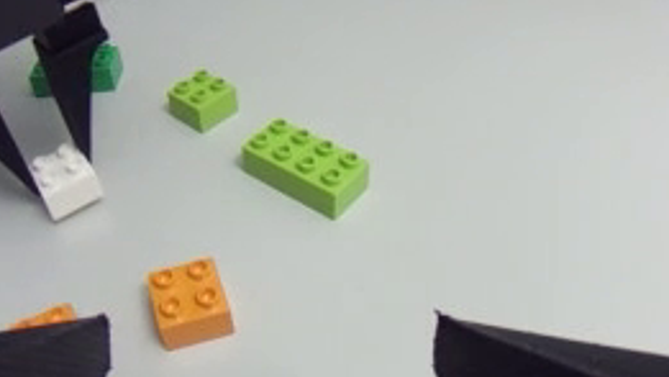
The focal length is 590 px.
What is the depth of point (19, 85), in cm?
41.8
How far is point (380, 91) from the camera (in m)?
0.383
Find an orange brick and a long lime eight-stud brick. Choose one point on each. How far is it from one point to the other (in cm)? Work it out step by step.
Orange brick: at (185, 288), depth ≈ 24.9 cm
Long lime eight-stud brick: at (293, 160), depth ≈ 30.8 cm
Offset in the image plane ≈ 7.5 cm
Depth offset = 30.8 - 24.9 = 5.9 cm
Total distance = √(offset in the image plane² + depth offset²) = √(7.5² + 5.9²) = 9.5 cm
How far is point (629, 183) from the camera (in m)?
0.308
